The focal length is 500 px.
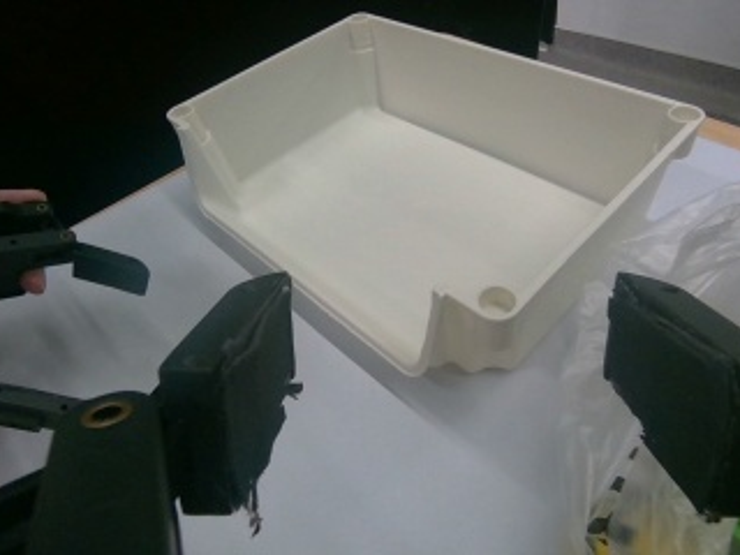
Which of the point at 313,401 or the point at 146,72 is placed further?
the point at 146,72

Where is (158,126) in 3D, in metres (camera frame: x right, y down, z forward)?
(-0.466, -0.336, 1.148)

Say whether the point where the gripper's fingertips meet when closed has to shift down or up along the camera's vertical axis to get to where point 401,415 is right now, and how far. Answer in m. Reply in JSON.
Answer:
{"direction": "down", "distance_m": 0.068}

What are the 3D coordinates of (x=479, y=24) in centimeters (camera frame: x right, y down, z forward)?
(31.0, -71.1, 138.6)

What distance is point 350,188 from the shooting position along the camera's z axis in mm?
399

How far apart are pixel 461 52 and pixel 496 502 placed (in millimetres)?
306

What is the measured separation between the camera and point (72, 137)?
3.459 feet

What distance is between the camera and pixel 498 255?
0.329m

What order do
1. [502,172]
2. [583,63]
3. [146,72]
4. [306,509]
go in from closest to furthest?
[306,509]
[502,172]
[146,72]
[583,63]

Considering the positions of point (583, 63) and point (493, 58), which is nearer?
point (493, 58)

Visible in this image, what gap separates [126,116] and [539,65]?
39.88 inches

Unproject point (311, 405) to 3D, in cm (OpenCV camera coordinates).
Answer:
(-3.2, 7.1, 28.3)

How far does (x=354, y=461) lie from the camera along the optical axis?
0.258 meters

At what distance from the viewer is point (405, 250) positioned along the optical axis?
345 millimetres

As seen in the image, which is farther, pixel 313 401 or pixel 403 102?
pixel 403 102

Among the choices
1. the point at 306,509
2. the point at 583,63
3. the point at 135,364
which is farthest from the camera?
the point at 583,63

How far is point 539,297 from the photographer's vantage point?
8.38 inches

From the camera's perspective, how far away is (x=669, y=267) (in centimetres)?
26.0

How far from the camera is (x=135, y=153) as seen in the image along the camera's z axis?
1.145m

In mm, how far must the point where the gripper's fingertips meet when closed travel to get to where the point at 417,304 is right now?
203

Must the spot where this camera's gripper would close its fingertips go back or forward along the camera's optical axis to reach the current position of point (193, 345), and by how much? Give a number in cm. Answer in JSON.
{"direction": "back", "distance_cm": 3.8}

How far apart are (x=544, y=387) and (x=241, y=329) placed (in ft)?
0.732

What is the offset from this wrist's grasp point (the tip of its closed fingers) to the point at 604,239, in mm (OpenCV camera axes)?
(104, -26, 140)

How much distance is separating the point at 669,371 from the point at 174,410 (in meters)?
0.074

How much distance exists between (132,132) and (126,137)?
0.017m

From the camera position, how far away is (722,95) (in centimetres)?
141.5

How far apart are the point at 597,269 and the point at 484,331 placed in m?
0.105
